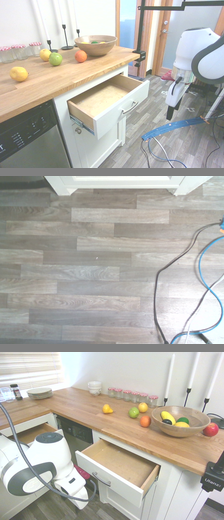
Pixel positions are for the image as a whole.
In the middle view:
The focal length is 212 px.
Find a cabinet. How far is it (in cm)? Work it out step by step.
Pixel: (119, 183)
Edges: (51, 186), (199, 186)
Size in the image = 199 - 51 = 148 px
Physical size: about 63.3 cm
Depth = focal length * physical size / size in the image = 212 * 63.3 / 148 = 90.7 cm
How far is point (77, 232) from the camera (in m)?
0.970
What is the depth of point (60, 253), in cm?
96.6
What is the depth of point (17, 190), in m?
0.982
